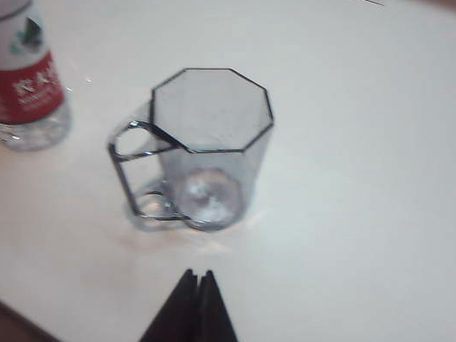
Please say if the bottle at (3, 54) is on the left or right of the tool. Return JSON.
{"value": "left"}

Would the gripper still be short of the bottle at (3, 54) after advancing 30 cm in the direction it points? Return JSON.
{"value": false}

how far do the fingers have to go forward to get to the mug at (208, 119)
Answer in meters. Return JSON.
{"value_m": 0.192}

